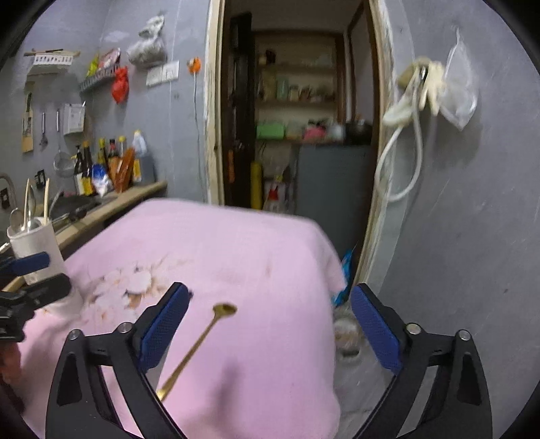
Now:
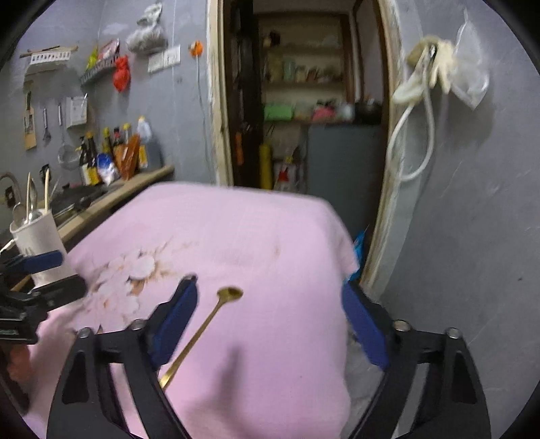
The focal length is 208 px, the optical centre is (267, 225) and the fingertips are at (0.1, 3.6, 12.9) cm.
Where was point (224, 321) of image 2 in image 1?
[220, 335]
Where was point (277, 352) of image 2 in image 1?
[271, 364]
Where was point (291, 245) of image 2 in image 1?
[281, 264]
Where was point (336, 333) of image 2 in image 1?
[325, 350]
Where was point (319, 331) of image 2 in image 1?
[309, 347]
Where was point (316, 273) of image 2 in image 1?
[306, 293]
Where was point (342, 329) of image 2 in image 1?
[331, 345]
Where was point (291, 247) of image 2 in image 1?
[282, 267]
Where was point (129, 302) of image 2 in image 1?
[127, 315]
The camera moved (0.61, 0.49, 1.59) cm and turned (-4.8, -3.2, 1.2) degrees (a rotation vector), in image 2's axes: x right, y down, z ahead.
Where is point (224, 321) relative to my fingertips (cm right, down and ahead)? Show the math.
Match in image 1: (220, 335)
Lens distortion: too large to triangulate
Estimated depth ≈ 18.2 cm
Right of the camera ≈ -4.2 cm
Down from the camera ≈ 9.2 cm
From the fingertips = (right, down, depth) - fingertips = (-4.2, 9.2, 18.2) - (0.1, 3.6, 12.9) = (-4.3, 5.6, 5.3) cm
Between the fingers? no
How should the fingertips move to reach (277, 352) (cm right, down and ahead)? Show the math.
Match in image 1: (271, 364)
Lens distortion: too large to triangulate
Estimated depth ≈ 15.1 cm
Right of the camera ≈ 0.8 cm
Down from the camera ≈ 10.6 cm
From the fingertips = (right, down, depth) - fingertips = (0.8, 10.6, 15.1) - (0.1, 3.6, 12.9) = (0.7, 7.0, 2.2) cm
Between the fingers? no
